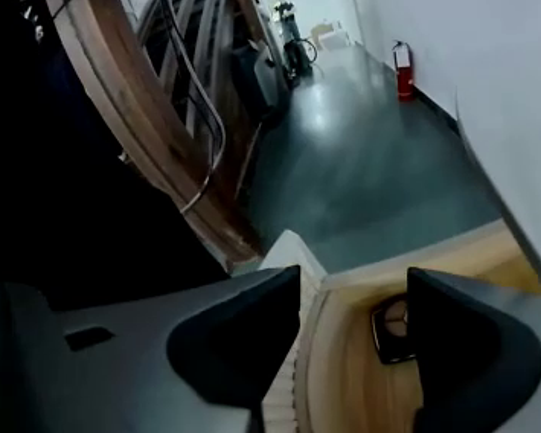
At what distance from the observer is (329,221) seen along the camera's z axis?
1.076 m

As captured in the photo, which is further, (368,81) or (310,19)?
(310,19)

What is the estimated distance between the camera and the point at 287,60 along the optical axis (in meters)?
2.882

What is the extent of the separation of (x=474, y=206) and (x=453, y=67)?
72.7 centimetres

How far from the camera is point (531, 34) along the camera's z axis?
0.236 m

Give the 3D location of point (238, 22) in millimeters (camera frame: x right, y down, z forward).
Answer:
(-464, -1850, 1872)

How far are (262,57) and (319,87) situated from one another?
2.597 ft

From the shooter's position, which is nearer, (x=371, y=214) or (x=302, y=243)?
(x=302, y=243)

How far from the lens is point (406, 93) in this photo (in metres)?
1.336

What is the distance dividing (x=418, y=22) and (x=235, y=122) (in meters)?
1.387

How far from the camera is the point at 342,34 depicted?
10.292 ft

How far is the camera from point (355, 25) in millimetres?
2544

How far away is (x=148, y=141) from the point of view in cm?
73.6

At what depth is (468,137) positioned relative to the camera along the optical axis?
3.48 inches

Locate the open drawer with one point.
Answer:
(342, 416)

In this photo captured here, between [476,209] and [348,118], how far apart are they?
1.186 m

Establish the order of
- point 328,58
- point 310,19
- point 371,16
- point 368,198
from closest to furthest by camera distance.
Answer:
point 368,198 → point 371,16 → point 328,58 → point 310,19

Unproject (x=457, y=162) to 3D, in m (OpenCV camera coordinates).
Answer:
(0.917, -0.237, 0.869)
